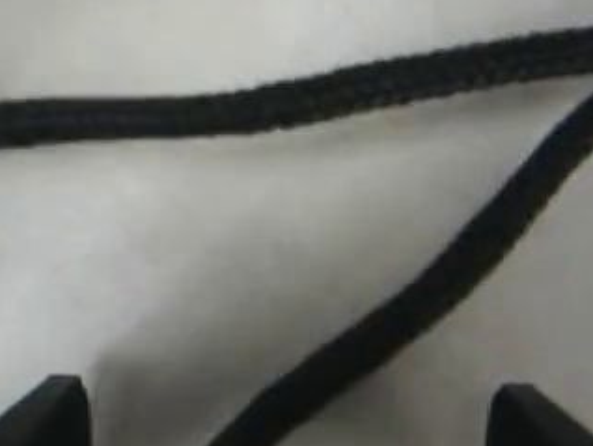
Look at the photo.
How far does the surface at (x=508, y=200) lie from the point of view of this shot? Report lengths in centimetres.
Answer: Its depth is about 13.4 cm.
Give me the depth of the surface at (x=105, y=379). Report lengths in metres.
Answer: 0.136 m or so.
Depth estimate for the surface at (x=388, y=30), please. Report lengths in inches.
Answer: 5.4 in from the camera.
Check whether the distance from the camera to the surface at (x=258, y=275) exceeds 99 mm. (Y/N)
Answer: Y
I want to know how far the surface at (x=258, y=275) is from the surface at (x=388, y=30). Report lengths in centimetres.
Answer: I get 4.1 cm.
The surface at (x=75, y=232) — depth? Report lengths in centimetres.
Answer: 13.6 cm from the camera.
